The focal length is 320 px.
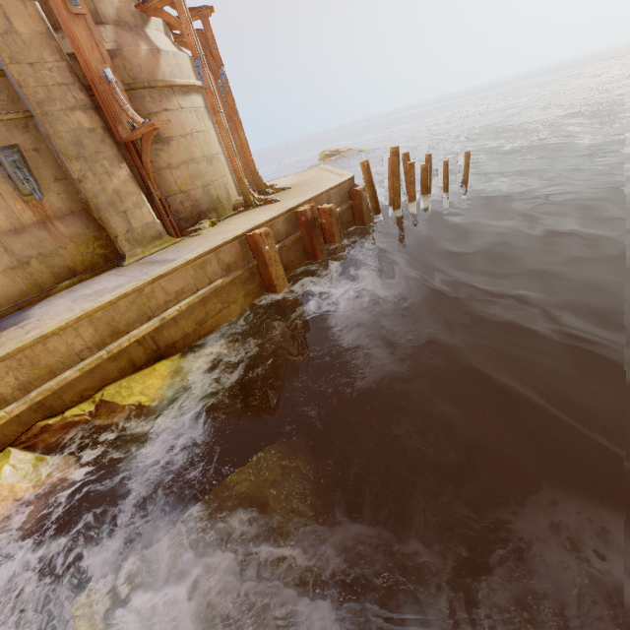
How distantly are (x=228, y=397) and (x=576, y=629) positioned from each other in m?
5.27

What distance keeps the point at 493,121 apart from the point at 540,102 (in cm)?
1037

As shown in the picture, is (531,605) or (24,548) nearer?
(531,605)

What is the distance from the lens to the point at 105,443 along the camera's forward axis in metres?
5.02

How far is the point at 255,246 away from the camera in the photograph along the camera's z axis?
22.7ft

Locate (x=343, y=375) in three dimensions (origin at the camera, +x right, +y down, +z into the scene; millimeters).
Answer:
(517, 1115, 5801)

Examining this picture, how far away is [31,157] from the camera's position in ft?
20.3

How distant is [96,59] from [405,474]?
360 inches

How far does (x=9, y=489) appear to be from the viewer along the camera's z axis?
12.9 feet

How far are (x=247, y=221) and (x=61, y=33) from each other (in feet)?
16.6

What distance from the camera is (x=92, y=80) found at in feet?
21.2

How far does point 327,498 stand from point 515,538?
1.91 meters

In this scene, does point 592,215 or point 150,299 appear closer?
point 150,299

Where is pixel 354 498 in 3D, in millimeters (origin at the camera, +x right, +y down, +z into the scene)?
(456, 2100, 3604)

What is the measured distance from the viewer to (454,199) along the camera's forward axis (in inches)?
528

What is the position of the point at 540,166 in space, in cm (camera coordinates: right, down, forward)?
(1028, -674, 1433)

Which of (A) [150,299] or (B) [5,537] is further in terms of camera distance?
(A) [150,299]

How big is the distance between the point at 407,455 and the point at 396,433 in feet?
1.19

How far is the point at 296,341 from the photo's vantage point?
7.16 metres

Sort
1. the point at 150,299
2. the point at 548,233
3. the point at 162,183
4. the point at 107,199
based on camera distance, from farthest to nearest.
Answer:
the point at 548,233 > the point at 162,183 > the point at 107,199 > the point at 150,299

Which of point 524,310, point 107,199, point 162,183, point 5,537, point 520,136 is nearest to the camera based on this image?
point 5,537

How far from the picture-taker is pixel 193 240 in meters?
7.47

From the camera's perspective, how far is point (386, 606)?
114 inches
